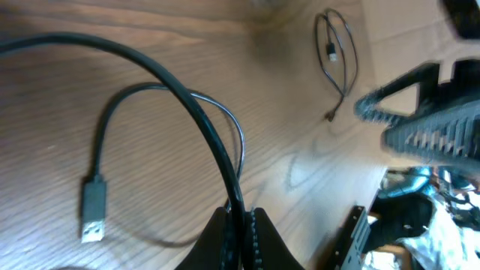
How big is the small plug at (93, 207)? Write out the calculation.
Physical size ≈ 4.5 cm
Edges: (92, 240), (95, 175)
Size in the image = √((95 - 92)² + (240 - 175)²) = 65 px
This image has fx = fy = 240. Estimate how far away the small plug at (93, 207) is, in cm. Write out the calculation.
Depth = focal length · physical size / size in the image = 240 · 4.5 / 65 = 16.6 cm
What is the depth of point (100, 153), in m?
0.176
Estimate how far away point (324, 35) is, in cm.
48.6
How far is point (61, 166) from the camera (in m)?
0.158
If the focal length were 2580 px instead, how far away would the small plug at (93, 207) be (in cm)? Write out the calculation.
Depth = focal length · physical size / size in the image = 2580 · 4.5 / 65 = 178.6 cm
